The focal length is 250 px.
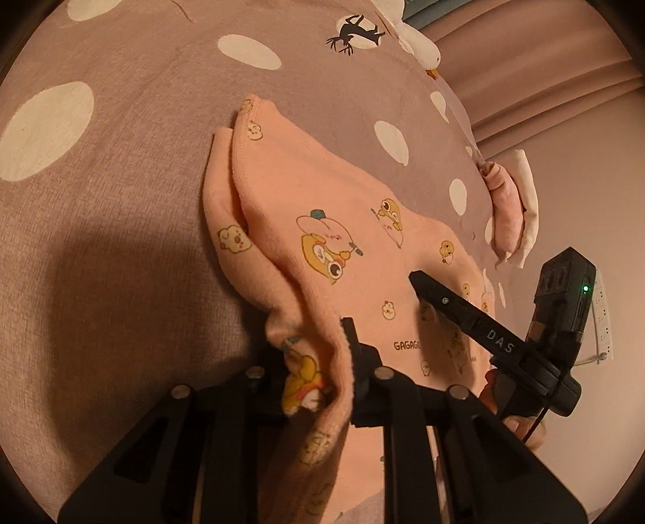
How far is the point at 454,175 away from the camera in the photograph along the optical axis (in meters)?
0.383

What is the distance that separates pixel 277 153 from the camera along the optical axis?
122 mm

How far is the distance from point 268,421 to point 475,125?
156.9cm

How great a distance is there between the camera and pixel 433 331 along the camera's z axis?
17.8 centimetres

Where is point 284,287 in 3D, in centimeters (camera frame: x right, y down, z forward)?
(-1.4, 0.8, 8.8)

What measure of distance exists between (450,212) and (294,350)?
37.1cm

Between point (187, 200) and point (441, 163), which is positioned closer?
point (187, 200)

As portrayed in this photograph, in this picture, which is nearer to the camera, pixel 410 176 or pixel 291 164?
pixel 291 164

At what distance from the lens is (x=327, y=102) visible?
0.210 meters

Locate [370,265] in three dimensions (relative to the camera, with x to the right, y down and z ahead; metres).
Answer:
(0.028, 0.001, 0.147)

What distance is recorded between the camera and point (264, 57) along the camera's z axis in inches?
6.57

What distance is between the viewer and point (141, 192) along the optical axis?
84 mm

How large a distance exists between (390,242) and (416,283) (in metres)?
0.038

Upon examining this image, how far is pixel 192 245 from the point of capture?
9.6 centimetres

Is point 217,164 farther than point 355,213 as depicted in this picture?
No

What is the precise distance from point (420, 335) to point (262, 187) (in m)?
0.143

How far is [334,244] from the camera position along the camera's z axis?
0.131 meters
